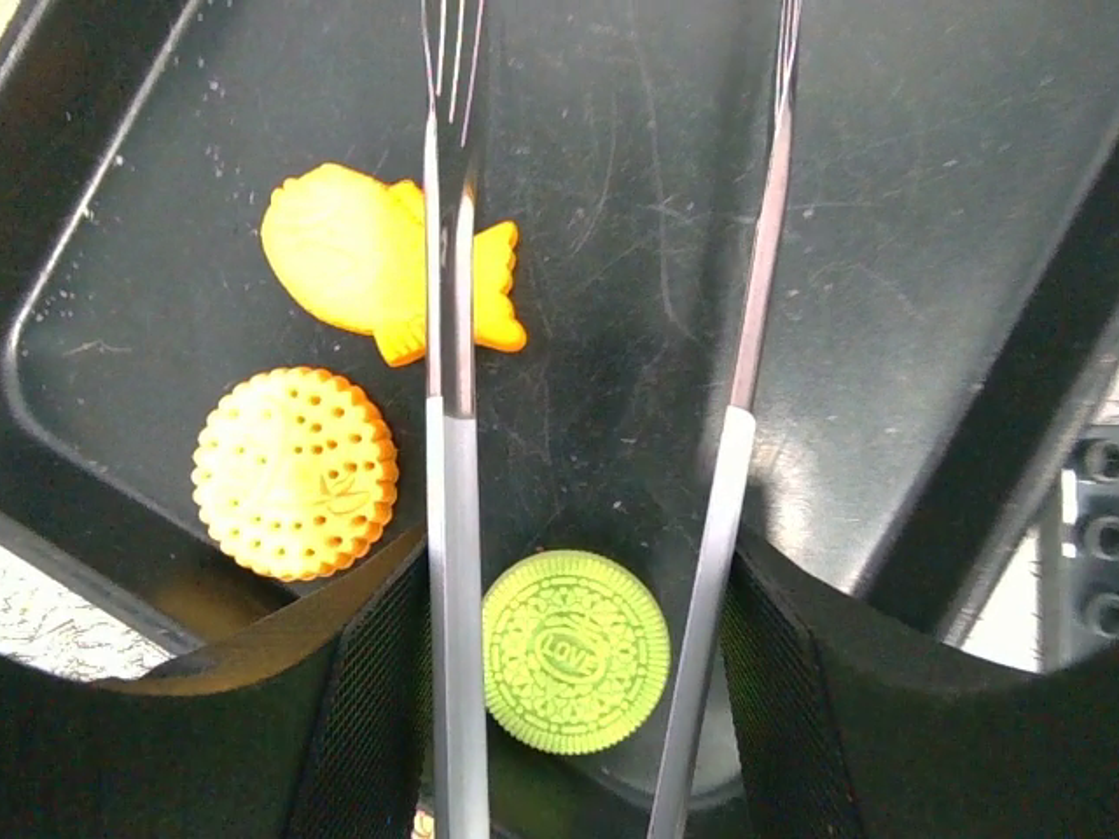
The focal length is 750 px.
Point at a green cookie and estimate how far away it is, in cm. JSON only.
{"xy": [577, 652], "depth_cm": 16.5}
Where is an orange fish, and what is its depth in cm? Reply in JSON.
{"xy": [361, 254], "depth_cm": 16.2}
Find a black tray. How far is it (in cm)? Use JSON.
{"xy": [1060, 263], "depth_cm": 16.3}
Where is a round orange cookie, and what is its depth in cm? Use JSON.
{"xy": [292, 474], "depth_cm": 16.8}
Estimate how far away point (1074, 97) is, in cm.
16.8
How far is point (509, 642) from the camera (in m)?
0.166
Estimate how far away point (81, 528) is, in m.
0.167
